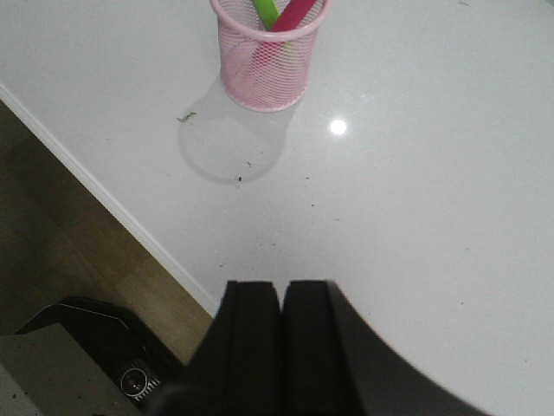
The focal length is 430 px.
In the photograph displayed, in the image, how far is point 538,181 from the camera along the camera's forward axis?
1.229ft

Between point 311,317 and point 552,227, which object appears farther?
point 552,227

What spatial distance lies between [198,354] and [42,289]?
115.4cm

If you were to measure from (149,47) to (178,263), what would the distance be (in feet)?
0.678

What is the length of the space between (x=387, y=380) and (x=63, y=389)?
2.876 feet

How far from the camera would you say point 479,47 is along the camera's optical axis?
0.424m

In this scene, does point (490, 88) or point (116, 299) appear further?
point (116, 299)

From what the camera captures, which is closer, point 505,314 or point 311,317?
point 311,317

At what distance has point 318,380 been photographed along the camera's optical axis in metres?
0.081

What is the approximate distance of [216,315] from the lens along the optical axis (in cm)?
9.9

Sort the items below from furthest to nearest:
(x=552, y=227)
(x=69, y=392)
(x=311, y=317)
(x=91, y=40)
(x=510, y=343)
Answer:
(x=69, y=392) → (x=91, y=40) → (x=552, y=227) → (x=510, y=343) → (x=311, y=317)

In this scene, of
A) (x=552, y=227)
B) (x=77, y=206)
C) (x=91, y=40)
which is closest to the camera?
(x=552, y=227)

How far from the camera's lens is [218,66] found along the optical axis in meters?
0.396

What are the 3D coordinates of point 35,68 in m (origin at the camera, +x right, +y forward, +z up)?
(-0.212, 0.382, 0.115)

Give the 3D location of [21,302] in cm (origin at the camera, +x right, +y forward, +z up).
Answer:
(-62.2, 105.8, -25.8)

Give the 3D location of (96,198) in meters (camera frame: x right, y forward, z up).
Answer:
(-0.143, 0.344, 0.000)

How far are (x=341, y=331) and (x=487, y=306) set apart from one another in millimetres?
291

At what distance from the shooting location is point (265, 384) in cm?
7.7

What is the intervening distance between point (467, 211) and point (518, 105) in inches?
4.96

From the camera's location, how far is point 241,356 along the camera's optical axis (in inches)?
3.32

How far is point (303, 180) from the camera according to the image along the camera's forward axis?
1.182ft

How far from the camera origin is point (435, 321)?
1.069ft

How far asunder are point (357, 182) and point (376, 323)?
11.5 cm
